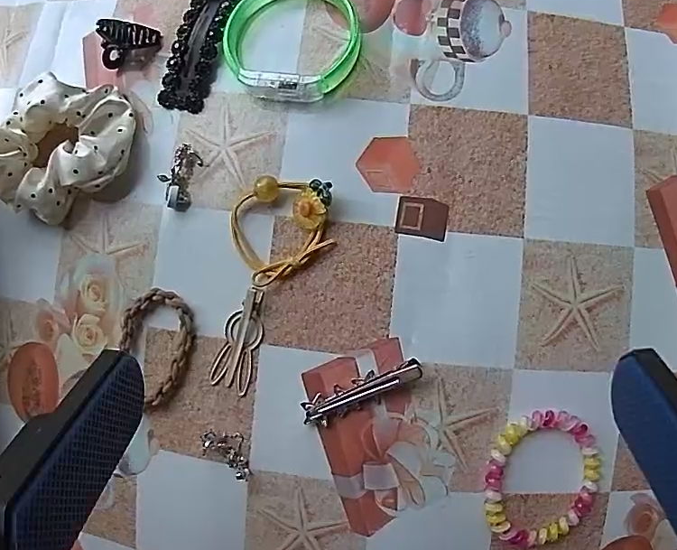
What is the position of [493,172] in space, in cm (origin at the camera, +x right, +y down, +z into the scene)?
(8.1, -5.3, 27.8)

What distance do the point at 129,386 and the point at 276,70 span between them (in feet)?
0.750

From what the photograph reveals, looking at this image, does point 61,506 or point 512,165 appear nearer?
point 61,506

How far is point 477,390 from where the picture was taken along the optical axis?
27.1cm

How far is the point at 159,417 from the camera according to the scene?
0.939ft

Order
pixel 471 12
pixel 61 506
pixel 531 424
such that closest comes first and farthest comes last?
pixel 61 506 → pixel 531 424 → pixel 471 12

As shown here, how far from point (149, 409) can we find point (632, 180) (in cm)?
29.1

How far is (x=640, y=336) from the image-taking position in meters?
0.263

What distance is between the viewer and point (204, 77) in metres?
0.293

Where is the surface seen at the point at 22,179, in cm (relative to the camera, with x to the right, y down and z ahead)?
(-18.1, -4.8, 27.5)

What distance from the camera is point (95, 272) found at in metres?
0.296

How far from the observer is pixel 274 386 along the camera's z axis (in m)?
0.281

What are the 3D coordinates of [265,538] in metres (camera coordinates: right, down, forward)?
(-0.040, 0.143, 0.275)

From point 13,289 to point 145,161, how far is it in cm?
11.8

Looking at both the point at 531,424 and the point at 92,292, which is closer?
the point at 531,424

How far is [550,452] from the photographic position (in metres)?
0.263

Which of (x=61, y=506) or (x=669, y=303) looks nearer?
(x=61, y=506)

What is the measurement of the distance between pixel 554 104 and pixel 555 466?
0.195 meters

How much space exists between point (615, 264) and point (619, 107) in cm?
8.9

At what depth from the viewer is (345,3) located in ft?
0.914

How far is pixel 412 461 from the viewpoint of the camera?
0.271 m

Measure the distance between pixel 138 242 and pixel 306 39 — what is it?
0.148 metres

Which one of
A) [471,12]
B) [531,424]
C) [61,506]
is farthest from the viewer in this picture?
[471,12]
